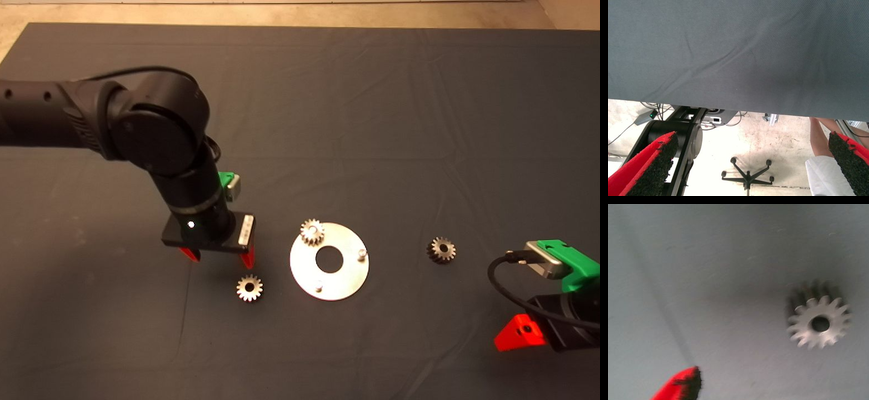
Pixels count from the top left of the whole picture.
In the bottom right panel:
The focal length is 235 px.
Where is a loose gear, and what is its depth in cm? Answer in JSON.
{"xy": [818, 323], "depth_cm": 15.4}
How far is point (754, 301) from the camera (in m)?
0.17
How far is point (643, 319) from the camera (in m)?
0.17
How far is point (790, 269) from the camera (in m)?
0.15
